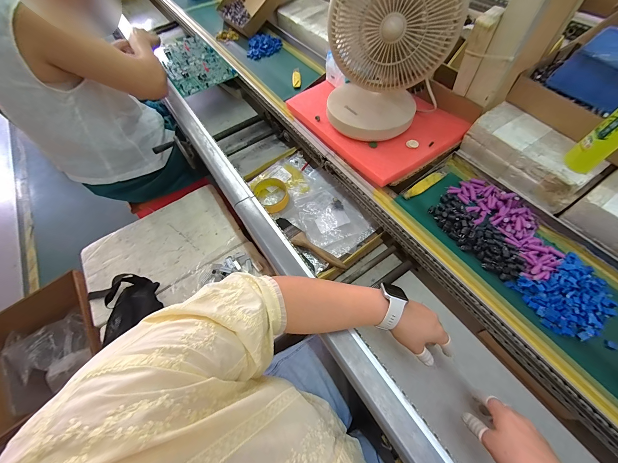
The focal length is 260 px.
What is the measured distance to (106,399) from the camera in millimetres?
174

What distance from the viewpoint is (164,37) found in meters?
1.096

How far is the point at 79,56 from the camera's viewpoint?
60.8cm

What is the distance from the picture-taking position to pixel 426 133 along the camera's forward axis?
1.871ft

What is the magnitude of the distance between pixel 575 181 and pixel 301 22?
84.3cm

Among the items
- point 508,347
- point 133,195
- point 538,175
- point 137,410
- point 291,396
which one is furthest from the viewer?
point 133,195

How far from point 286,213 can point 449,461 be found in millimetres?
509

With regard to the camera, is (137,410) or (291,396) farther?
(291,396)

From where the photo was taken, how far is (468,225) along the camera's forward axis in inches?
18.24

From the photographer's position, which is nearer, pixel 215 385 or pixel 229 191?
pixel 215 385

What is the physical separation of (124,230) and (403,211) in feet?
2.680

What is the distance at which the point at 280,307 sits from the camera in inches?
14.51

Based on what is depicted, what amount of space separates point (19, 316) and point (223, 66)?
95.7 cm

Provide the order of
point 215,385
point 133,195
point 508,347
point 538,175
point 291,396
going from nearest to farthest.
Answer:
point 215,385
point 291,396
point 508,347
point 538,175
point 133,195

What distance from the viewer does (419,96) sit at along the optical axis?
1.925ft

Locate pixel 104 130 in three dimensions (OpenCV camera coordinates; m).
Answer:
(-0.560, -0.276, 0.710)

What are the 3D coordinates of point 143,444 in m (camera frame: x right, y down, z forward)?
(-0.105, 0.136, 0.166)

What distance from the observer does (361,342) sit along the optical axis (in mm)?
398

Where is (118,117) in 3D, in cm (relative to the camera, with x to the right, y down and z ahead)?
(-54.8, -32.8, 75.0)

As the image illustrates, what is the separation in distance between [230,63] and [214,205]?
46.1 centimetres

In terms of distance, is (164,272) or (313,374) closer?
(313,374)

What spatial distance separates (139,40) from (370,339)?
99.1cm

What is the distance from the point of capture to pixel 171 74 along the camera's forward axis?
83.1 cm
